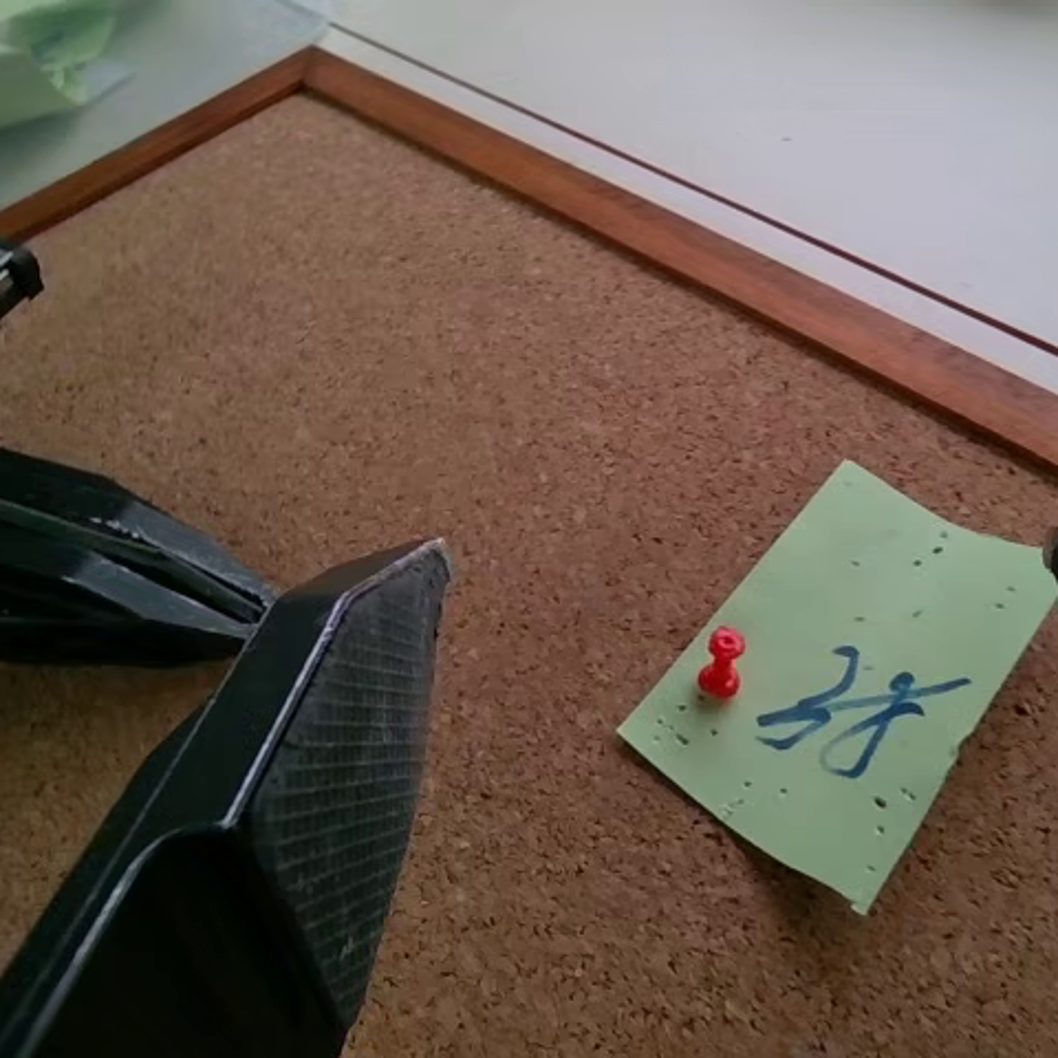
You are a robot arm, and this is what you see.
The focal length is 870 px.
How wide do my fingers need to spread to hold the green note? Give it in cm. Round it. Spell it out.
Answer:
Five centimetres.
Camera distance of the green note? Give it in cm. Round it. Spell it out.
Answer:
Fifteen centimetres.
